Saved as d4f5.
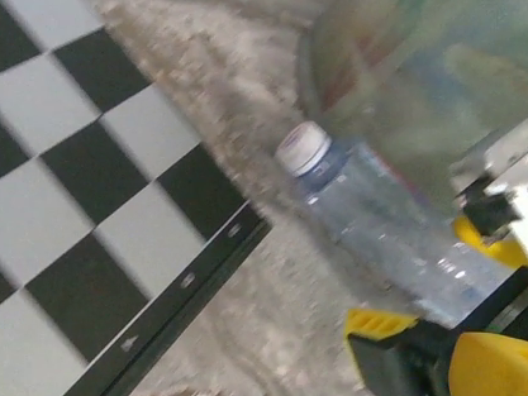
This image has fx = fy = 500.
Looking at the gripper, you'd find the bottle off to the right in this shot.
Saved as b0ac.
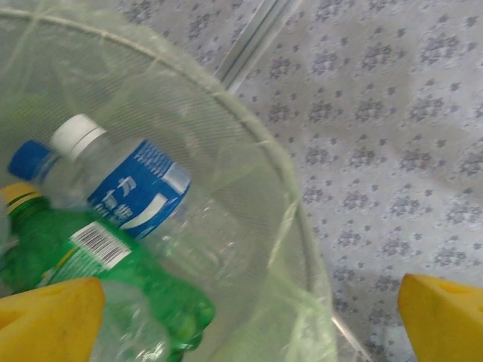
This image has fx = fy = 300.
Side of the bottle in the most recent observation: left.
